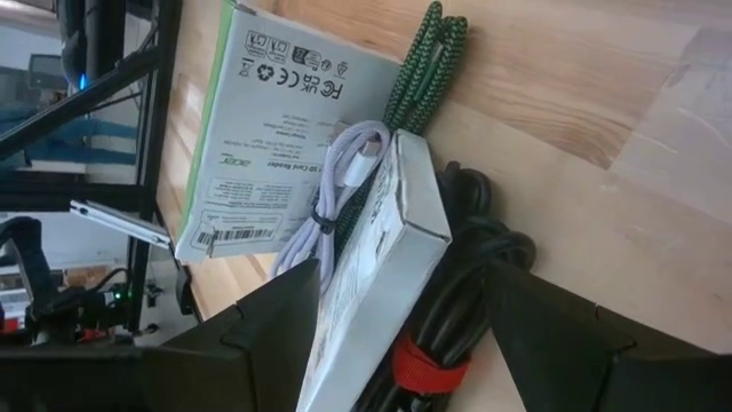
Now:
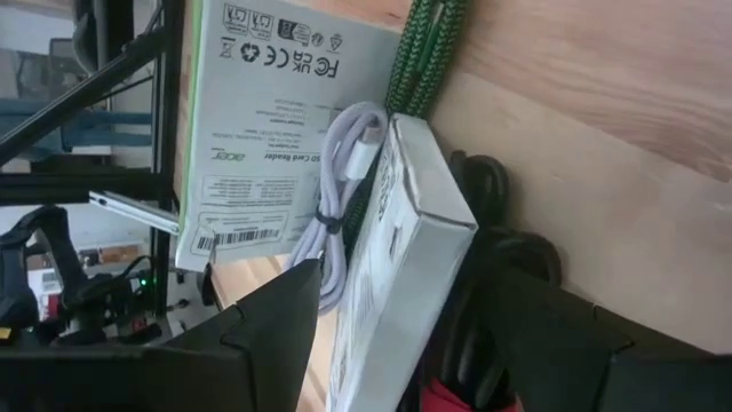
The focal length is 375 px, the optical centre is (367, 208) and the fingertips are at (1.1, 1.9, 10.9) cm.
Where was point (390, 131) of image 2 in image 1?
[392, 144]
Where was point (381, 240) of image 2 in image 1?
[370, 240]
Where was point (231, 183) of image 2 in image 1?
[235, 186]
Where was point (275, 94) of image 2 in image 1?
[283, 110]
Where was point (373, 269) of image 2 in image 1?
[360, 263]
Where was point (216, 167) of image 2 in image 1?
[223, 170]
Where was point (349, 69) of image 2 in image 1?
[351, 92]
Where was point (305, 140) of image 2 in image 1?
[306, 152]
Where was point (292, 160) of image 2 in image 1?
[291, 169]
